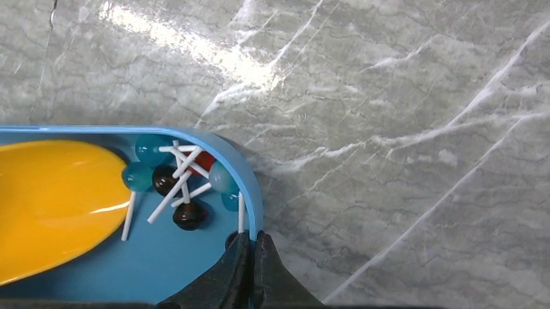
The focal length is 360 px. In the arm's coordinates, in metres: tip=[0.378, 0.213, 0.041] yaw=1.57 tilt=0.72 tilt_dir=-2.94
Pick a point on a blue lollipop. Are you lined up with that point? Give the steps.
Blue lollipop: at (137, 173)
Where the gripper would land if lowered straight down: (265, 226)
Gap right in the picture ≈ -0.057 m
Gap up in the picture ≈ 0.027 m
Picture right, in the arm's axes = (cos(yaw), sin(yaw)) = (cos(1.57), sin(1.57)) = (0.001, 1.000)
Picture up, in the arm's axes = (-sin(yaw), cos(yaw)) = (-1.000, 0.001)
Move = gap right × picture right + gap up × picture up = -0.057 × (0.001, 1.000) + 0.027 × (-1.000, 0.001) = (-0.027, -0.057) m
Target = tip + move = (0.378, 0.213) + (-0.027, -0.057) = (0.351, 0.156) m
Distance to move = √((-0.027)² + (-0.057)²) = 0.063 m
Lined up (within 0.02 m)? 0.063 ≥ 0.02, so no
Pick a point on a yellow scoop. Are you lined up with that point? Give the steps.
Yellow scoop: at (48, 199)
Where the gripper would land if lowered straight down: (265, 226)
Gap right in the picture ≈ -0.103 m
Gap up in the picture ≈ 0.014 m
Picture right, in the arm's axes = (cos(yaw), sin(yaw)) = (cos(1.57), sin(1.57)) = (0.001, 1.000)
Picture up, in the arm's axes = (-sin(yaw), cos(yaw)) = (-1.000, 0.001)
Move = gap right × picture right + gap up × picture up = -0.103 × (0.001, 1.000) + 0.014 × (-1.000, 0.001) = (-0.014, -0.103) m
Target = tip + move = (0.378, 0.213) + (-0.014, -0.103) = (0.364, 0.110) m
Distance to move = √((-0.014)² + (-0.103)²) = 0.104 m
Lined up (within 0.02 m)? 0.104 ≥ 0.02, so no
